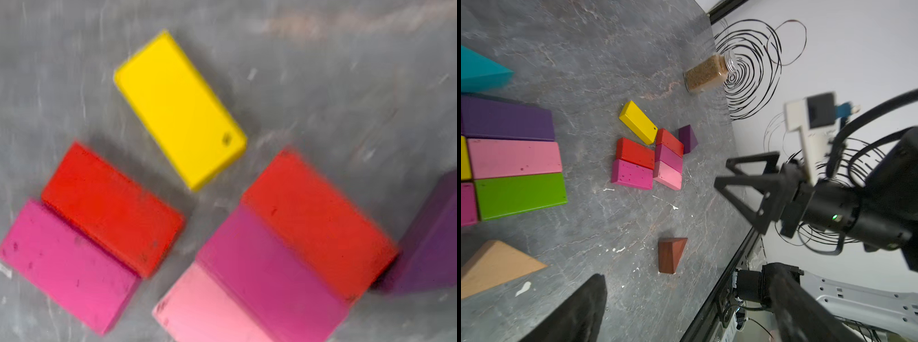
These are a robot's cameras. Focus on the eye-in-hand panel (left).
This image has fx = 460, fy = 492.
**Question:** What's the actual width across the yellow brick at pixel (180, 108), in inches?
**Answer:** 1.2

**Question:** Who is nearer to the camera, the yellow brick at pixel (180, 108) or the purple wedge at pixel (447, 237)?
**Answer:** purple wedge

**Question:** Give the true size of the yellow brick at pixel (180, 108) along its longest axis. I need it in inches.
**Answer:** 2.5

